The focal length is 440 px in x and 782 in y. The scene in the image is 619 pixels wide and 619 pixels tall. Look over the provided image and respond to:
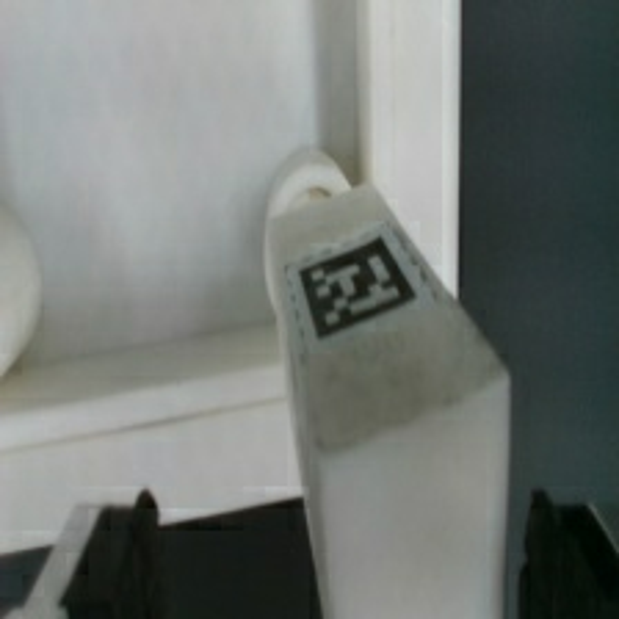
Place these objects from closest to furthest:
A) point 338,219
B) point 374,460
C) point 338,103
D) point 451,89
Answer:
1. point 374,460
2. point 338,219
3. point 451,89
4. point 338,103

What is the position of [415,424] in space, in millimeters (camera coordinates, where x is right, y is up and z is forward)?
(15, -10, 66)

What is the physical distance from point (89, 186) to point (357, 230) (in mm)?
104

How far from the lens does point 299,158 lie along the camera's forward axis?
0.482 feet

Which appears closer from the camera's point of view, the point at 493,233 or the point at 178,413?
the point at 178,413

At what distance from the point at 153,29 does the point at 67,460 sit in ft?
0.283

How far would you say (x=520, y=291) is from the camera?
0.581 feet

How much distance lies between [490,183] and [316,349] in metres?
0.115

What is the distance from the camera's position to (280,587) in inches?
7.45

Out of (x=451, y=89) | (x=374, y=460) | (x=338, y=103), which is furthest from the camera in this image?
(x=338, y=103)

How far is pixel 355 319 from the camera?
0.085 meters

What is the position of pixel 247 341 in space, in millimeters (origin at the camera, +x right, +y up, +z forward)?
(-24, -8, 160)

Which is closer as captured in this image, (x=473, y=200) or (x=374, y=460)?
(x=374, y=460)

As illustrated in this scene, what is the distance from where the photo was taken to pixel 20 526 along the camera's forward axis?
147mm

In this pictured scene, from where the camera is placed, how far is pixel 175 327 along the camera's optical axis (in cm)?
16.6

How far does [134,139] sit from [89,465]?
0.065 meters

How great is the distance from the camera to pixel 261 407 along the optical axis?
0.147m

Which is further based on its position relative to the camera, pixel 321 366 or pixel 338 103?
pixel 338 103

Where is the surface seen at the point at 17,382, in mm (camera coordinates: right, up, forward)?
(-106, -16, 157)

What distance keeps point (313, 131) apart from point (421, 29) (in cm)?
4.4

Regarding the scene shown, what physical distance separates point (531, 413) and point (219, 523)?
0.134 m

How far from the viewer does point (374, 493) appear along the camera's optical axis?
2.65 inches

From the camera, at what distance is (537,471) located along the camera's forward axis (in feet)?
0.624
